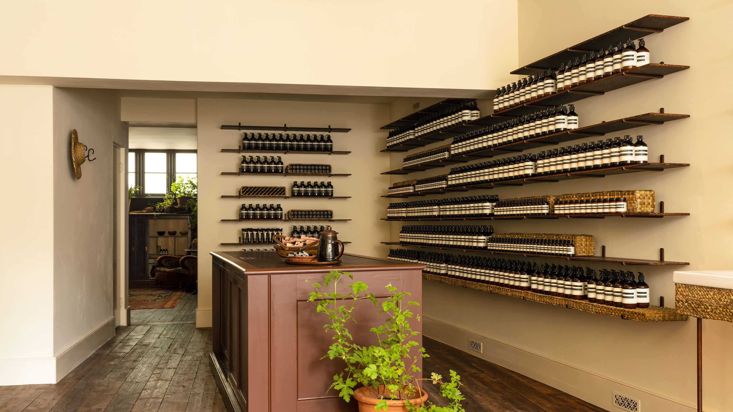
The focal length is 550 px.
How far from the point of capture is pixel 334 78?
15.1 feet

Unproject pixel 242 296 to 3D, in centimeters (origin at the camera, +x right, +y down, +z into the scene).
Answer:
(-75, 55, 330)

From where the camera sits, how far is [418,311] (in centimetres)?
341

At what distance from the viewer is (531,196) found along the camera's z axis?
473 cm

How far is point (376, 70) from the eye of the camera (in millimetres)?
4699

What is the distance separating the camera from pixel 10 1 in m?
4.18

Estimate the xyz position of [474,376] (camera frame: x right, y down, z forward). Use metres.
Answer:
(0.91, 1.45, 4.65)

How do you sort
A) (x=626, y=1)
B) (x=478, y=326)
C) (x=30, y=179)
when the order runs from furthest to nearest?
(x=478, y=326) → (x=30, y=179) → (x=626, y=1)

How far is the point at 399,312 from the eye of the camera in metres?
2.93

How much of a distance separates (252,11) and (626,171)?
313 cm

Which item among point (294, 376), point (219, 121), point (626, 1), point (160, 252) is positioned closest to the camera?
point (294, 376)

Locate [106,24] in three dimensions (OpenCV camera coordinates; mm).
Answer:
(-2041, -1422, 4297)

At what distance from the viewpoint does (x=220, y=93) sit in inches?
277

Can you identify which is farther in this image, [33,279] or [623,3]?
[33,279]

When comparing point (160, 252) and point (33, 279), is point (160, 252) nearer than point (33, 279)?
No

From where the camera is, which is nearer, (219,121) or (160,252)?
(219,121)

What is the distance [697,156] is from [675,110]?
1.09 ft

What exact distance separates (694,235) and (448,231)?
279 centimetres

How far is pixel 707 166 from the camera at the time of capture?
317 cm

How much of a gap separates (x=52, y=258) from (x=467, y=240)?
3672 millimetres

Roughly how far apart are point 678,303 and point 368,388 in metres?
1.66

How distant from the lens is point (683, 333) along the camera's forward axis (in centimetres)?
330

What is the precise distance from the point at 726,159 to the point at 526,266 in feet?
6.35
